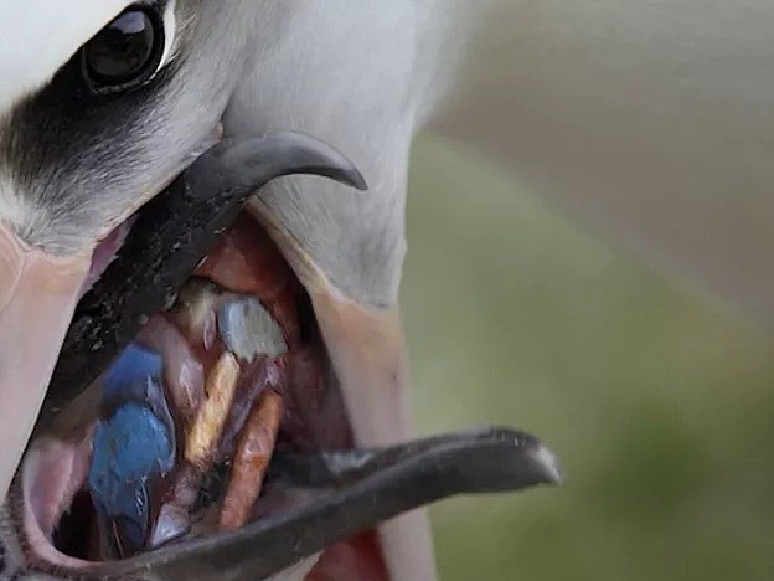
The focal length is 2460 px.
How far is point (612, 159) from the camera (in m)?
0.49
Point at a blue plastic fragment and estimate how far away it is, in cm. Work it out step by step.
Position in the image: (130, 447)
Endpoints: (122, 554), (140, 348)
Size in pixels = sqrt((140 - 122)^2 + (554 - 348)^2) = 207 px
Real size ≈ 3.5 cm
Depth = focal length * real size / size in pixels = 2460 * 3.5 / 207 = 41.6 cm
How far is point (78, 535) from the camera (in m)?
0.43
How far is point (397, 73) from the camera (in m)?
0.43
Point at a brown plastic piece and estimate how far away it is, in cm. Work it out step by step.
Position in the image: (251, 462)
Endpoints: (227, 531), (273, 391)
Size in pixels = sqrt((273 - 227)^2 + (531 - 391)^2) = 147 px
Real size ≈ 2.5 cm
Depth = focal length * real size / size in pixels = 2460 * 2.5 / 147 = 41.8 cm
